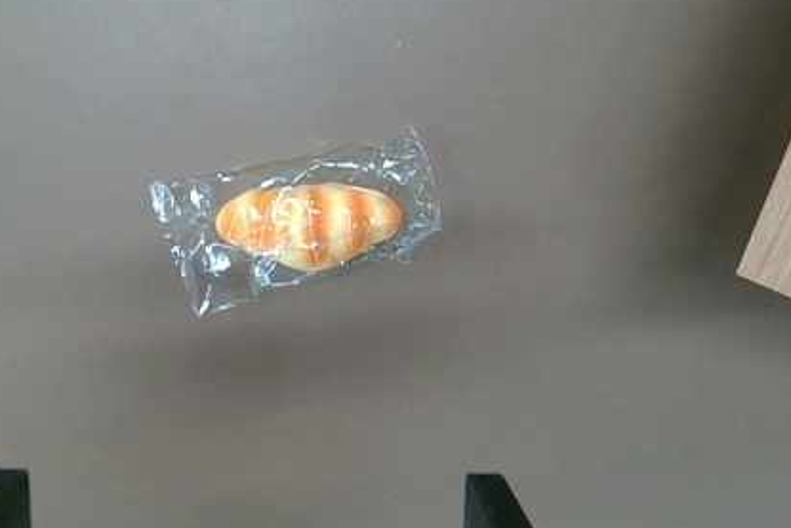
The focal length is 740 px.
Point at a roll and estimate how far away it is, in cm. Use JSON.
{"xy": [302, 220], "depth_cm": 50.3}
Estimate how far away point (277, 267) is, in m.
0.525
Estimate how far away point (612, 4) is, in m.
0.510
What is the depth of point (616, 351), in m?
0.555
